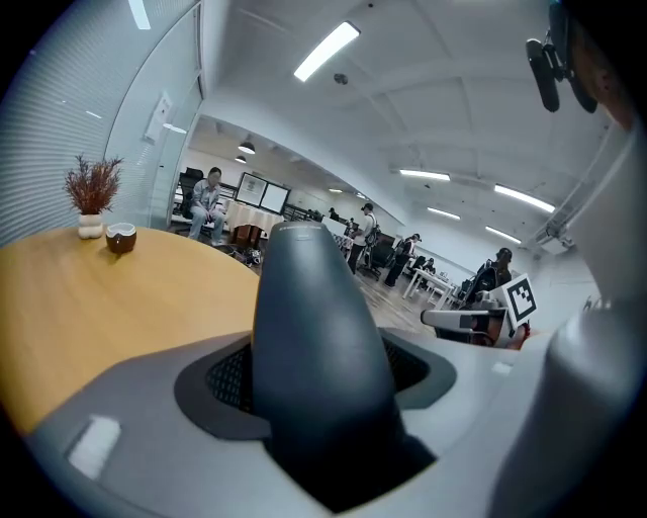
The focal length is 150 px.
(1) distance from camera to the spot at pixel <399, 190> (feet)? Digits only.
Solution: 15.0
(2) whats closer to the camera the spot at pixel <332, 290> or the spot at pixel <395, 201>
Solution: spot at pixel <332, 290>
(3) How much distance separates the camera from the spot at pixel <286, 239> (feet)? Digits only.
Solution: 0.4
